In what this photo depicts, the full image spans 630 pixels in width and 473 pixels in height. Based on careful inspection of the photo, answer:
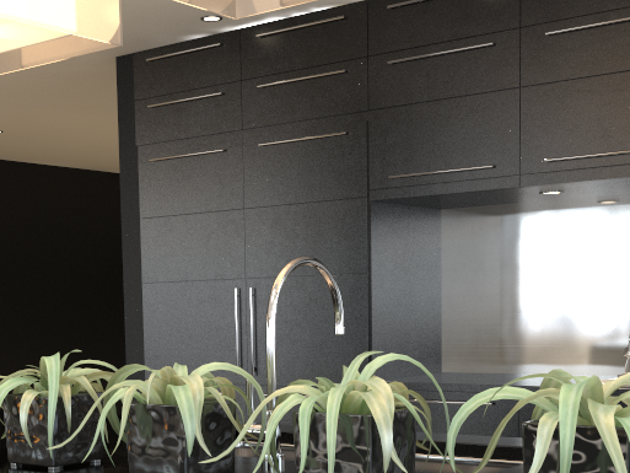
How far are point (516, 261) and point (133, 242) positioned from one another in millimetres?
2012

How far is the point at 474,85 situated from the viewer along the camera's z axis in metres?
4.77

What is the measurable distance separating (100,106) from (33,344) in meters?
3.21

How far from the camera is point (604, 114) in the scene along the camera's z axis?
14.6ft

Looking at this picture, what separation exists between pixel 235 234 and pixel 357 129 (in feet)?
2.74

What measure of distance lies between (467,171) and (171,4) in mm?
1519

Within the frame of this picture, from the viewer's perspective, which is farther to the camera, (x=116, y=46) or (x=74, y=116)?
(x=74, y=116)

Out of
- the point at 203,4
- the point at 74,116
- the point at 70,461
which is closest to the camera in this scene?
the point at 70,461

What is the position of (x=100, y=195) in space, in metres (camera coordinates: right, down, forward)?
(-2.09, -0.40, 10.62)

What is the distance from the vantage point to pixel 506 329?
537 centimetres

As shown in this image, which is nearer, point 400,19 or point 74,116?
point 400,19

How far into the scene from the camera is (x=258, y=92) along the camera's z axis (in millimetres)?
5411

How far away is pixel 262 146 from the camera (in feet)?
17.7

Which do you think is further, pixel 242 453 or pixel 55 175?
pixel 55 175

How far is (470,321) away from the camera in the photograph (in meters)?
5.48

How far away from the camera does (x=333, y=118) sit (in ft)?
17.0

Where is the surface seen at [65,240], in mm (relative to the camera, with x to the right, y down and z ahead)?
(-2341, 24, 10196)

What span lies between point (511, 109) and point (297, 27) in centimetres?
116

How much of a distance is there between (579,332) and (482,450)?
2883mm

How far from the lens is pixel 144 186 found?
229 inches

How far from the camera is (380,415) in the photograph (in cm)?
158

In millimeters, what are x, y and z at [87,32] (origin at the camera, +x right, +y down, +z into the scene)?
(-552, -488, 2711)

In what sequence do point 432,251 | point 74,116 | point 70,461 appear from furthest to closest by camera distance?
point 74,116 → point 432,251 → point 70,461
